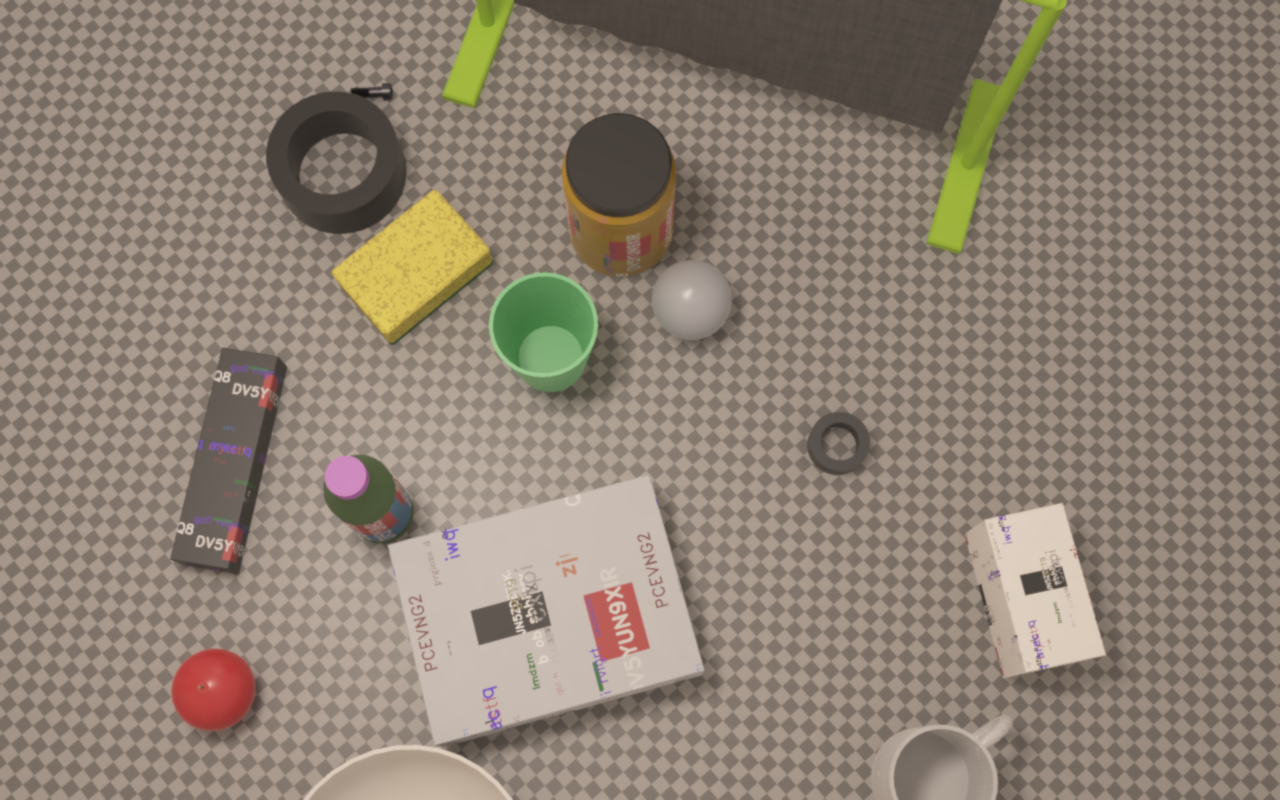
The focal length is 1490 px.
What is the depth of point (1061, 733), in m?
1.19
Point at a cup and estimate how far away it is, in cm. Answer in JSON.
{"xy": [544, 329], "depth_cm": 126.7}
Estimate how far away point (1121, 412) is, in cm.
125.4
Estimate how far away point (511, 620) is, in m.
1.15
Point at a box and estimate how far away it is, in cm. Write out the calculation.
Position in the image: (544, 611)
Edges: (412, 646), (676, 573)
Apparent size = √((676 − 412)² + (646 − 573)²) = 274 px
Actual size ≈ 21.2 cm
Distance = focal length × actual size ÷ apparent size = 1490 × 21.2 ÷ 274 = 115.3 cm
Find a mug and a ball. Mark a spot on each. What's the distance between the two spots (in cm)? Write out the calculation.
Mug: at (939, 763), depth ≈ 118.1 cm
Ball: at (691, 299), depth ≈ 120.9 cm
Offset in the image plane ≈ 41.9 cm
Depth offset = 120.9 − 118.1 = 2.8 cm
Straight-line distance = √(offset in the image plane² + depth offset²) = √(41.9² + 2.8²) = 42.0 cm
